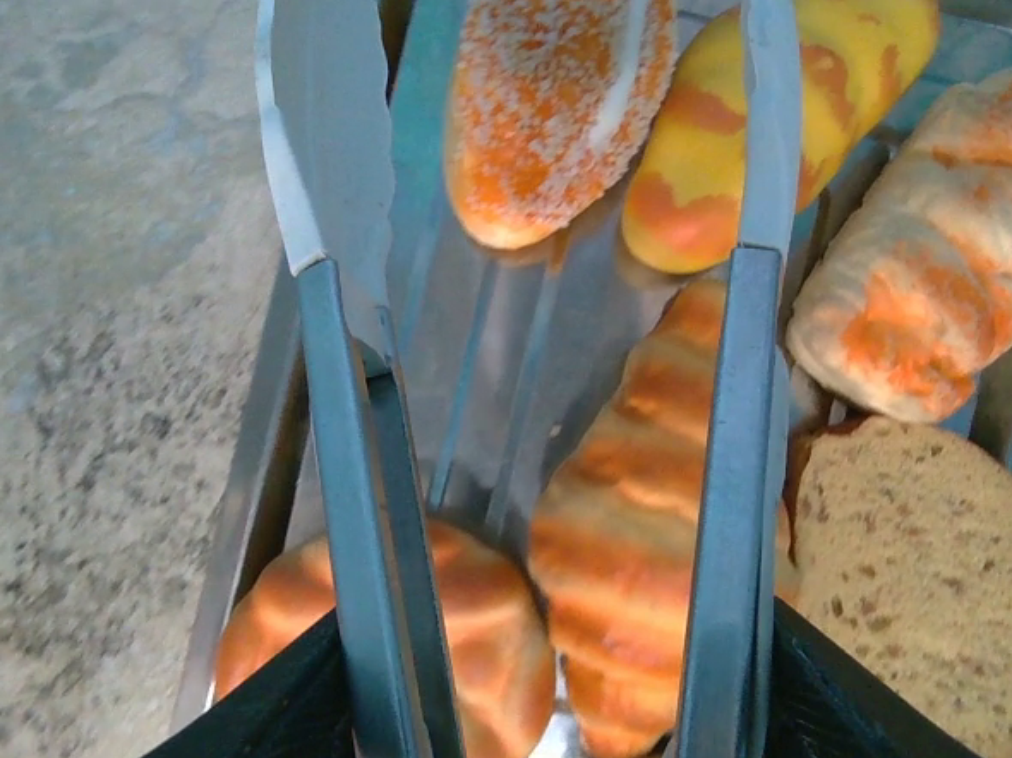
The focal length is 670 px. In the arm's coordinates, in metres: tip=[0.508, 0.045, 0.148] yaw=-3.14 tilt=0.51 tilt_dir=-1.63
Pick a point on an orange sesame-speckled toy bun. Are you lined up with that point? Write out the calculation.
Orange sesame-speckled toy bun: at (561, 79)
Where the gripper would land: (549, 525)
Gap right in the image: about 0.004 m
Gap up in the image: about 0.121 m
Image right, in the arm's axes = (cos(yaw), sin(yaw)) = (cos(-3.14), sin(-3.14)) = (-1.000, -0.002)
Image up, in the arm's axes = (-sin(yaw), cos(yaw)) = (0.002, -1.000)
Move = gap right * image right + gap up * image up = 0.004 * (-1.000, -0.002) + 0.121 * (0.002, -1.000) = (-0.004, -0.121) m
Goal = tip + move = (0.508, 0.045) + (-0.004, -0.121) = (0.504, -0.076) m
Length of the move = sqrt((-0.004)^2 + (-0.121)^2) = 0.121 m
Lined up (within 0.02 m)? 0.121 >= 0.02, so no
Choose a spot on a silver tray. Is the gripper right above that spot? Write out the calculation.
Silver tray: at (517, 347)
Where the gripper would land: (549, 525)
Gap right in the image: about -0.010 m
Gap up in the image: about 0.055 m
Image right, in the arm's axes = (cos(yaw), sin(yaw)) = (cos(-3.14), sin(-3.14)) = (-1.000, -0.002)
Image up, in the arm's axes = (-sin(yaw), cos(yaw)) = (0.002, -1.000)
Move = gap right * image right + gap up * image up = -0.010 * (-1.000, -0.002) + 0.055 * (0.002, -1.000) = (0.010, -0.055) m
Goal = tip + move = (0.508, 0.045) + (0.010, -0.055) = (0.518, -0.010) m
Length of the move = sqrt(0.010^2 + (-0.055)^2) = 0.056 m
Lined up (within 0.02 m)? 0.056 >= 0.02, so no
